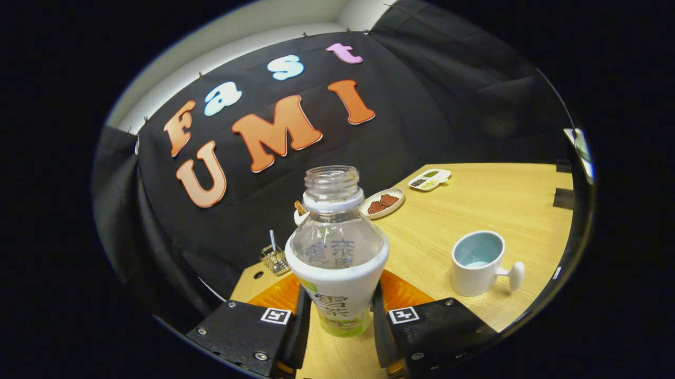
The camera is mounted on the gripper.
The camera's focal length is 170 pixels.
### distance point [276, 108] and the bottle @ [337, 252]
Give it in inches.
33.7

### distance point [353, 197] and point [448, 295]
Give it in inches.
11.0

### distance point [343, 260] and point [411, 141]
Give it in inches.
39.8

